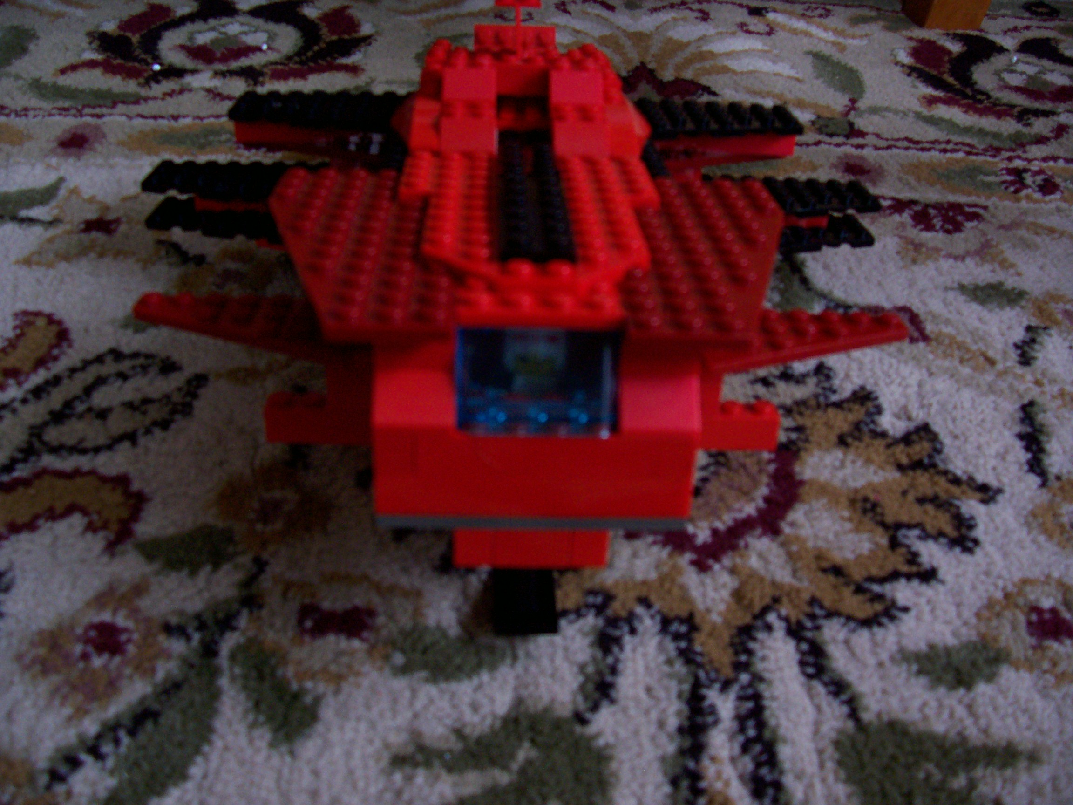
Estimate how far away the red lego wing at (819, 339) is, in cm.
26.5
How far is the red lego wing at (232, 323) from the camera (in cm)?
25.7
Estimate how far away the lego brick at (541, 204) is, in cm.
26.3
